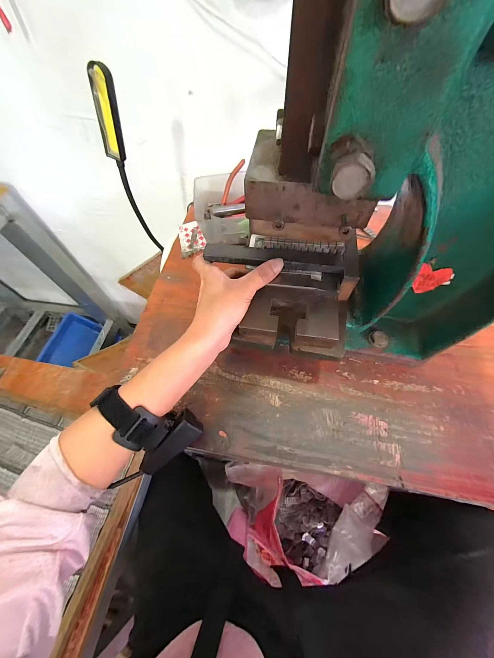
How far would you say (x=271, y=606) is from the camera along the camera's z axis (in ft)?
1.230

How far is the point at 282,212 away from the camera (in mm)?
203

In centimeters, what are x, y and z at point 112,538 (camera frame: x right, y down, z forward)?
(-23.3, 36.2, 42.2)

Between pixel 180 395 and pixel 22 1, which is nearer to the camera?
pixel 180 395

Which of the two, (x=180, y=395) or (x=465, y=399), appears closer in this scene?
(x=180, y=395)

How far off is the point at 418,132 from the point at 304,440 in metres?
0.289

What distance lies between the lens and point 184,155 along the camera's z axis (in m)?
0.500

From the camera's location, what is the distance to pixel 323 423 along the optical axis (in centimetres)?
30.2

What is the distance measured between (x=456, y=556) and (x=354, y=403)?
27.7 cm

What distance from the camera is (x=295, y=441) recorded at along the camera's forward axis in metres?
0.293

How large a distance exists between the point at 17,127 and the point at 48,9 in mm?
214

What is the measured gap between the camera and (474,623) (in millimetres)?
307

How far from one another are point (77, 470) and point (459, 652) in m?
0.498

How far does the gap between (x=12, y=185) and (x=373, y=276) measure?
2.849 feet

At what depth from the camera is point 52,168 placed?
1.865 feet

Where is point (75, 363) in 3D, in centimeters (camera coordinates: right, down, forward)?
(-61.1, 12.2, 87.2)

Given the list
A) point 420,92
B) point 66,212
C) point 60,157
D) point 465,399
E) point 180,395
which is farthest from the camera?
point 66,212

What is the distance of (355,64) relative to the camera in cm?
8.9

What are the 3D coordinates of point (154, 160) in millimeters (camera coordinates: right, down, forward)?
(-189, -344, 500)

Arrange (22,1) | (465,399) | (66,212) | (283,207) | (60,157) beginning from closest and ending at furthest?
(283,207) < (465,399) < (22,1) < (60,157) < (66,212)

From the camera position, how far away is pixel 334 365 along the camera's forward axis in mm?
337

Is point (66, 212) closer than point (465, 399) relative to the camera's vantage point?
No

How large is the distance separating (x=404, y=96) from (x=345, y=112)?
21mm
